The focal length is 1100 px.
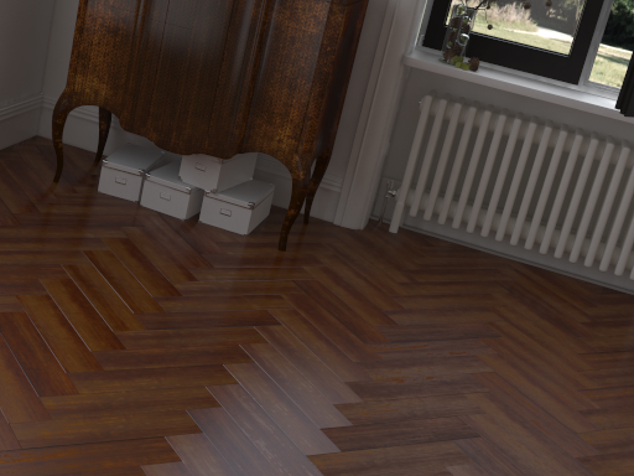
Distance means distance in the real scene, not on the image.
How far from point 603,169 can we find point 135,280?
7.73 feet

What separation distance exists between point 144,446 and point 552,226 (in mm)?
2864

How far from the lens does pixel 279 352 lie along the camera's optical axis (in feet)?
13.1

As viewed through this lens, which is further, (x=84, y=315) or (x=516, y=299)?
(x=516, y=299)

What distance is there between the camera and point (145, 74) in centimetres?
484

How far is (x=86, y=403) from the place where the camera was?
11.0 feet

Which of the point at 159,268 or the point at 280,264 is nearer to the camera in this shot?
the point at 159,268

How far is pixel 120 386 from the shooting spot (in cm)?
350

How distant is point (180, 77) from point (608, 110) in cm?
195

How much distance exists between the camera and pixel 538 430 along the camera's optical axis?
3.91 metres

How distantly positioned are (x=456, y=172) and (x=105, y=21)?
186 centimetres

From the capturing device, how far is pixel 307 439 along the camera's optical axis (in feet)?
11.4

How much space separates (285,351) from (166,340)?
1.46 feet

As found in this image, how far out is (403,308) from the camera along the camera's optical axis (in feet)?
15.4

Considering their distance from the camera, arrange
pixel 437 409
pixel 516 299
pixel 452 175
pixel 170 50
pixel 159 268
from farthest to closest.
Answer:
pixel 452 175, pixel 516 299, pixel 170 50, pixel 159 268, pixel 437 409

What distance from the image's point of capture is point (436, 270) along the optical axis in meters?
5.24

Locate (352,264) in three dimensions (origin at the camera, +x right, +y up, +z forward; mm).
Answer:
(159, -121, 5055)

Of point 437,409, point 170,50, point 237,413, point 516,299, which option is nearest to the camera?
point 237,413

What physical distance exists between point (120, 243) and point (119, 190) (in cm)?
60

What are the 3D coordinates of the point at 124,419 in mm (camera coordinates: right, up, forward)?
(-585, -551, 3312)

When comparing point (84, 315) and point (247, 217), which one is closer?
point (84, 315)

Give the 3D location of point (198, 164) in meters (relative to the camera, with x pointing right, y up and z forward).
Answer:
(-0.55, 0.34, 5.05)

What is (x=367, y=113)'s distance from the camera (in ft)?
17.6
